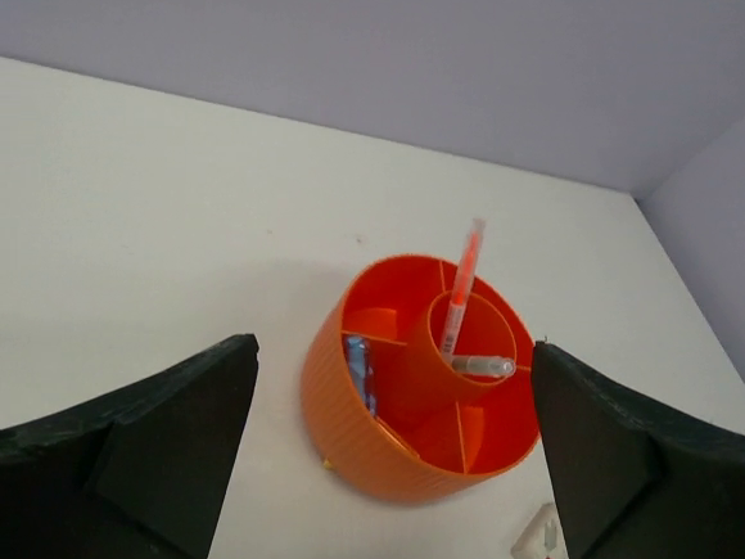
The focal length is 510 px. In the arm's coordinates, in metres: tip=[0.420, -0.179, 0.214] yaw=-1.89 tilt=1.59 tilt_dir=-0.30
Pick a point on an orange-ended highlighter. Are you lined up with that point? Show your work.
Orange-ended highlighter: pixel (464, 280)
Spot straight below the gripper: (230, 529)
Error right in the image ≈ 0.076 m
Error up in the image ≈ 0.116 m
Image right, in the arm's axes = (cos(yaw), sin(yaw)) = (cos(-1.89), sin(-1.89)) = (-0.314, -0.949)
Image up, in the arm's axes = (-sin(yaw), cos(yaw)) = (0.949, -0.314)
Move = error right · image right + error up · image up = 0.076 · (-0.314, -0.949) + 0.116 · (0.949, -0.314) = (0.086, -0.109) m
New position = tip + move = (0.420, -0.179) + (0.086, -0.109) = (0.506, -0.288) m
Distance to move = √(0.086² + (-0.109)²) = 0.139 m
Lined up (within 0.02 m)? 0.139 ≥ 0.02, so no
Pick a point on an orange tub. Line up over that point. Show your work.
Orange tub: pixel (450, 431)
Spot straight below the gripper: (230, 529)
Error right in the image ≈ 0.095 m
Error up in the image ≈ 0.047 m
Image right, in the arm's axes = (cos(yaw), sin(yaw)) = (cos(-1.89), sin(-1.89)) = (-0.314, -0.949)
Image up, in the arm's axes = (-sin(yaw), cos(yaw)) = (0.949, -0.314)
Move = error right · image right + error up · image up = 0.095 · (-0.314, -0.949) + 0.047 · (0.949, -0.314) = (0.015, -0.105) m
New position = tip + move = (0.420, -0.179) + (0.015, -0.105) = (0.435, -0.284) m
Distance to move = √(0.015² + (-0.105)²) = 0.106 m
Lined up before the move (within 0.02 m)? 0.106 ≥ 0.02, so no
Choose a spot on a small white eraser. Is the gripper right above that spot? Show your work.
Small white eraser: pixel (541, 554)
Spot straight below the gripper: (230, 529)
Error right in the image ≈ 0.213 m
Error up in the image ≈ 0.010 m, ignoring height (the point only appears below the landing spot because of the viewpoint)
Image right, in the arm's axes = (cos(yaw), sin(yaw)) = (cos(-1.89), sin(-1.89)) = (-0.314, -0.949)
Image up, in the arm's axes = (-sin(yaw), cos(yaw)) = (0.949, -0.314)
Move = error right · image right + error up · image up = 0.213 · (-0.314, -0.949) + 0.010 · (0.949, -0.314) = (-0.057, -0.205) m
New position = tip + move = (0.420, -0.179) + (-0.057, -0.205) = (0.363, -0.384) m
Distance to move = √((-0.057)² + (-0.205)²) = 0.213 m
Lined up (within 0.02 m)? 0.213 ≥ 0.02, so no
